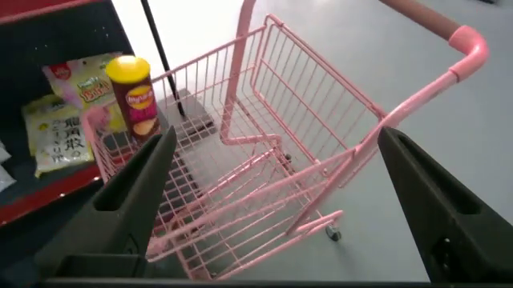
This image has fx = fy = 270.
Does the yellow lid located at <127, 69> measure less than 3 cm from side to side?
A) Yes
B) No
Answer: B) No
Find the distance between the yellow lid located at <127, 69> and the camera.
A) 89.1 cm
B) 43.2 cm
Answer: B) 43.2 cm
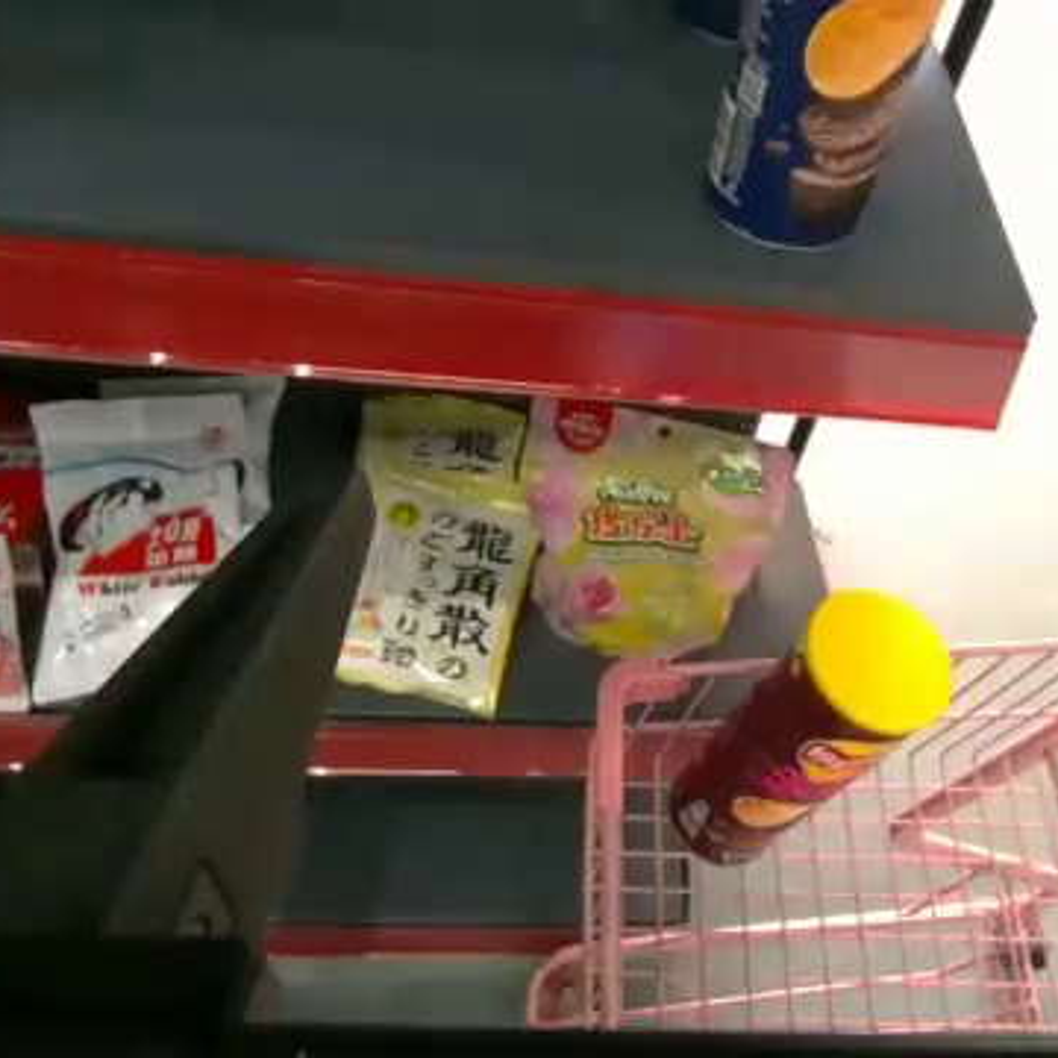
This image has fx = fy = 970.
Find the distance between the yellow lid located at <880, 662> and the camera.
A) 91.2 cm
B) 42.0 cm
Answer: B) 42.0 cm
